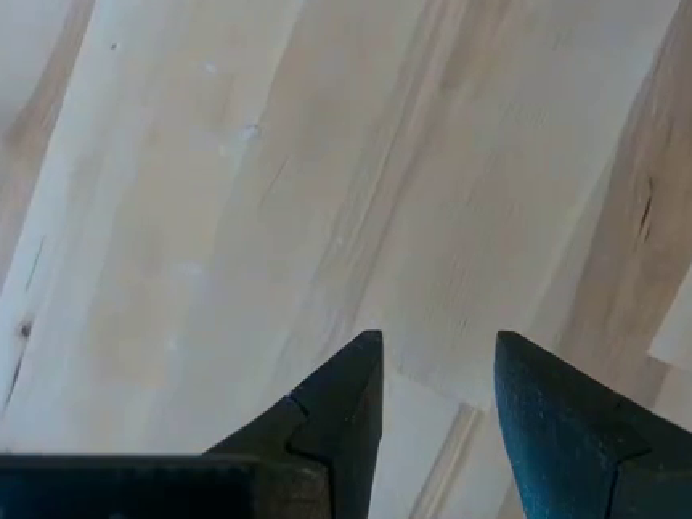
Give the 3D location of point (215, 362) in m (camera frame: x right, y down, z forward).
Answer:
(-0.056, 0.045, 0.232)

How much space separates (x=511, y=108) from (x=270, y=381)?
0.149 metres

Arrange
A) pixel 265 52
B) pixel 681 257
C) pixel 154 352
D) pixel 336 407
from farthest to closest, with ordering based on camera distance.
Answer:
pixel 154 352 > pixel 265 52 > pixel 681 257 > pixel 336 407

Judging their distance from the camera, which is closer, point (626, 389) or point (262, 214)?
point (626, 389)

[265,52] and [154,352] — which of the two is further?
[154,352]

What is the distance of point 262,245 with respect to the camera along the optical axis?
22.3cm

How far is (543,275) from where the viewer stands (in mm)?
195

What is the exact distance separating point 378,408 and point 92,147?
0.203 metres

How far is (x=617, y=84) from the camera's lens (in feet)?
0.606

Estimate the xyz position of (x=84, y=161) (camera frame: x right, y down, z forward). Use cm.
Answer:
(-11.5, -4.3, 24.2)

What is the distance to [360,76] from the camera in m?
0.209

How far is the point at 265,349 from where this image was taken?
0.226m

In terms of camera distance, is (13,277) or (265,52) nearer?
(265,52)

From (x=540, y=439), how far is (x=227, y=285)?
0.172 m

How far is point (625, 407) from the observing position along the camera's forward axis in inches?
2.69

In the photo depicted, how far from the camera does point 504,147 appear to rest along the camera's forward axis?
0.196 metres

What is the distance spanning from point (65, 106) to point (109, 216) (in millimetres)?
52

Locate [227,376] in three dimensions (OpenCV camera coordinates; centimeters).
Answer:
(-5.1, 5.1, 23.1)

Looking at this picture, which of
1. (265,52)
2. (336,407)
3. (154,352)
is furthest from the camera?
(154,352)

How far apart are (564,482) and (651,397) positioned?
0.148 meters

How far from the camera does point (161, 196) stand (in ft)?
0.767

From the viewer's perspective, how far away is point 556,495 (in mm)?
73

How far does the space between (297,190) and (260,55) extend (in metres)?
0.057
